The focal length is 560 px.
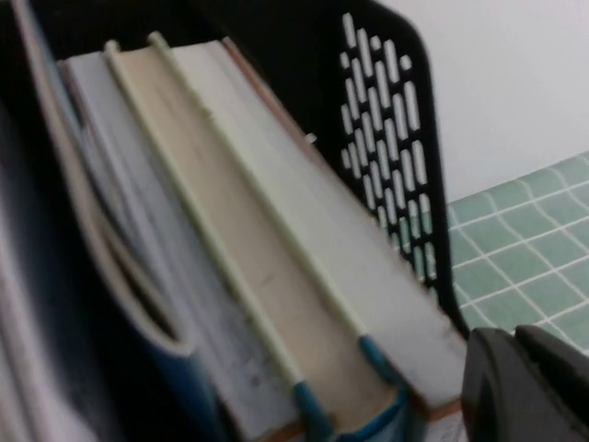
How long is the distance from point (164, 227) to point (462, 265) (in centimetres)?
47.3

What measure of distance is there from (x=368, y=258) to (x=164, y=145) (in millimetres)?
90

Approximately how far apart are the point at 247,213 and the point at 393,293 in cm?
5.6

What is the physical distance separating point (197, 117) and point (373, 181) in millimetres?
239

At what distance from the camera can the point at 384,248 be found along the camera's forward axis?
0.561ft

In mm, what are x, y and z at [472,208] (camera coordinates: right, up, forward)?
(208, 22, 664)

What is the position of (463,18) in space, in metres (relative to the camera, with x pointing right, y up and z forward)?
(0.143, 0.178, 0.483)

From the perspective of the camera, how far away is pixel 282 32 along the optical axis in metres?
0.374

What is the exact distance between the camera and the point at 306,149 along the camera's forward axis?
8.37 inches

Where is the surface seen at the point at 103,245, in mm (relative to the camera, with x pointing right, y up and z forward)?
(-48, -5, 139)

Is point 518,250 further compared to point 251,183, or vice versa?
point 518,250

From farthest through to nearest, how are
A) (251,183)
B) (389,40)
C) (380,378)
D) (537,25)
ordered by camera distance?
1. (537,25)
2. (389,40)
3. (251,183)
4. (380,378)

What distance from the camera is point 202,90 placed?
0.239 m

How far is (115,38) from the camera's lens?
0.312m

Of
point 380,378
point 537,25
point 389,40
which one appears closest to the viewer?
point 380,378

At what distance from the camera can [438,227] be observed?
37.6 cm

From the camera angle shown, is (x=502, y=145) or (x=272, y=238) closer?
(x=272, y=238)

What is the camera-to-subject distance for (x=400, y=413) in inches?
5.35

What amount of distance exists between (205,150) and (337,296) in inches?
3.35

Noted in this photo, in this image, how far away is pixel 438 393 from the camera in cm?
13.4

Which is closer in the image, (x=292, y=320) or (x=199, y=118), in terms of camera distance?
(x=292, y=320)

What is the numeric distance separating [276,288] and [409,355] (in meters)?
0.041

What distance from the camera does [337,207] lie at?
7.29 inches
